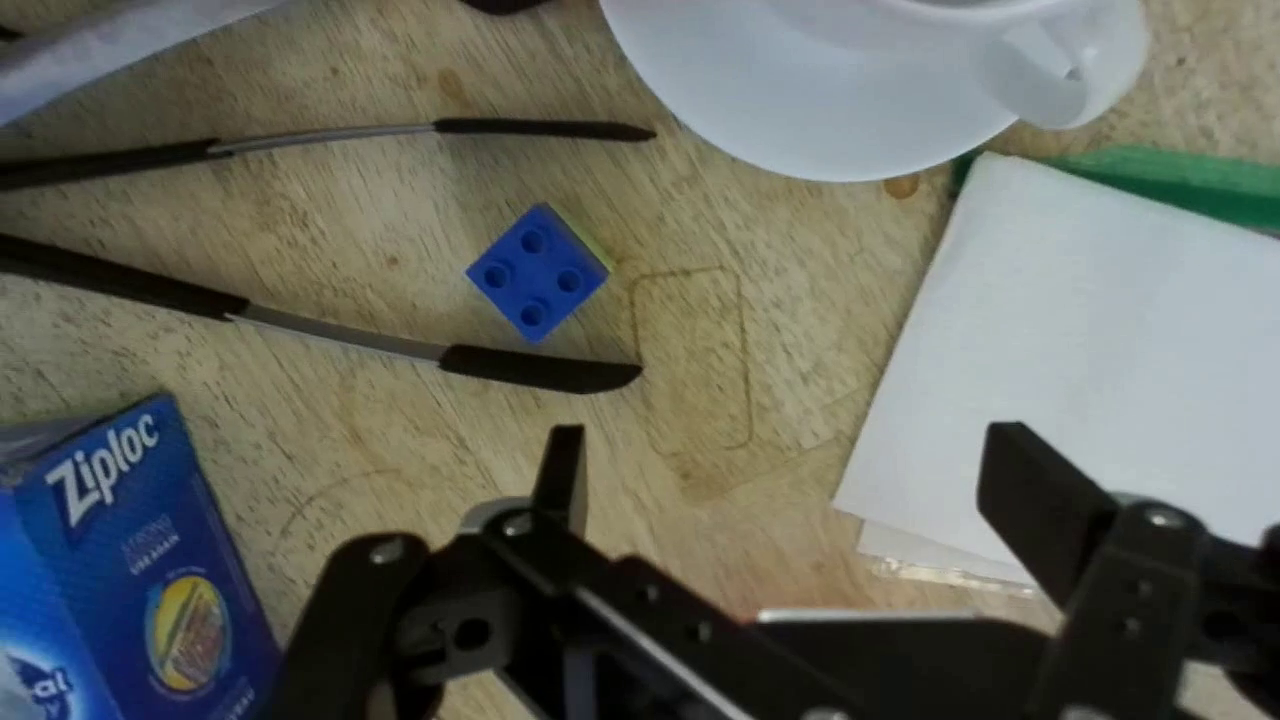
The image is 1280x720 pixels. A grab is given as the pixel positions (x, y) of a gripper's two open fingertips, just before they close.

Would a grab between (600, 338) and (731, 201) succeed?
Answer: No

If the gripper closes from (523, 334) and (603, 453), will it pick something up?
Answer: No

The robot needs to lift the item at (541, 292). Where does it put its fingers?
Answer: [[495, 316], [609, 207]]

